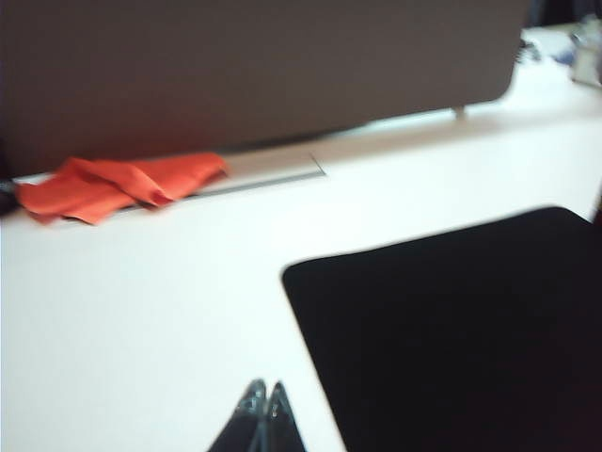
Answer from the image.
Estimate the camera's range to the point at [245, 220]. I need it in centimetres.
56.0
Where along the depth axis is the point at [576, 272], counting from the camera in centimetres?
42.8
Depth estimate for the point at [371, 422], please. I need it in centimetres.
30.8
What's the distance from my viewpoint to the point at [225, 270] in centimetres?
47.3
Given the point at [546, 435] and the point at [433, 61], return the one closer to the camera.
point at [546, 435]
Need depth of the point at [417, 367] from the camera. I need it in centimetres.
34.4
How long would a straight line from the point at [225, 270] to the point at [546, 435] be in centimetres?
32.6
